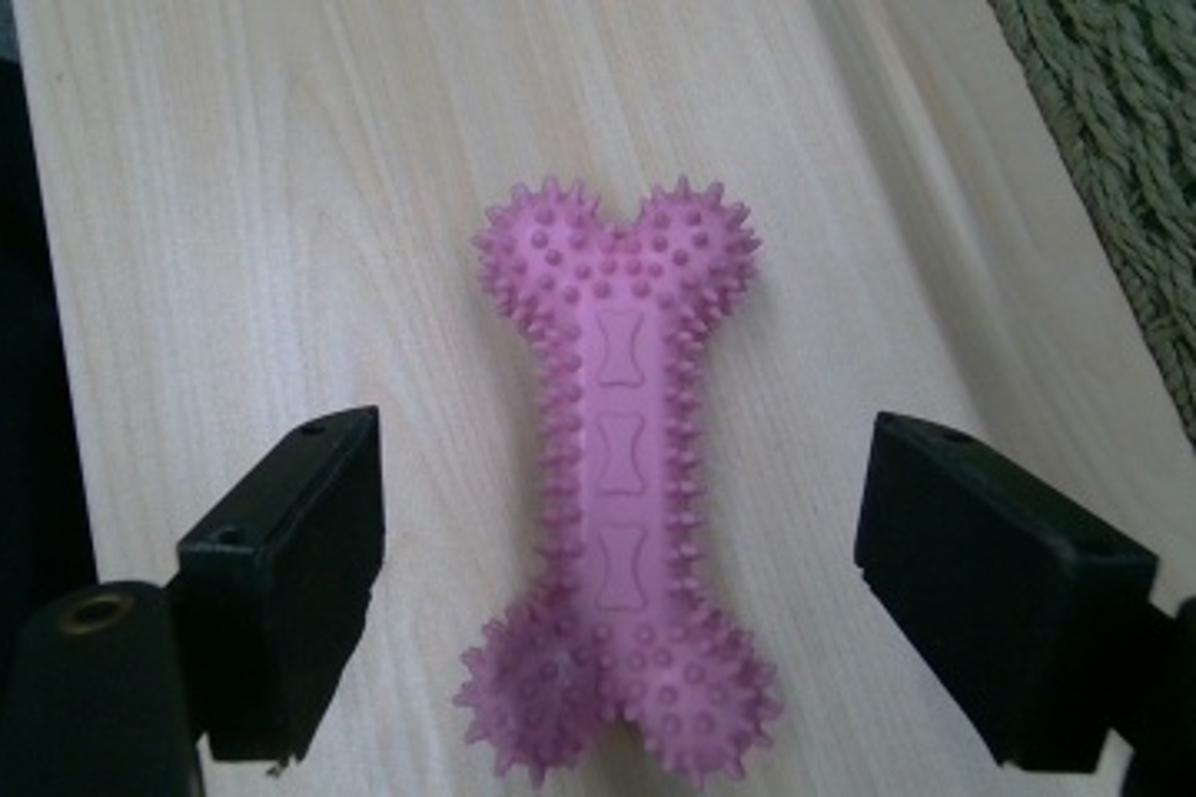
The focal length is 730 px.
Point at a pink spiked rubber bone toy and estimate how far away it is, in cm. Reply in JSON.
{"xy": [612, 645], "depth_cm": 12.9}
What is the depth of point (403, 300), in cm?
17.4
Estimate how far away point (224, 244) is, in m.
0.179
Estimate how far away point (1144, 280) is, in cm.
15.9
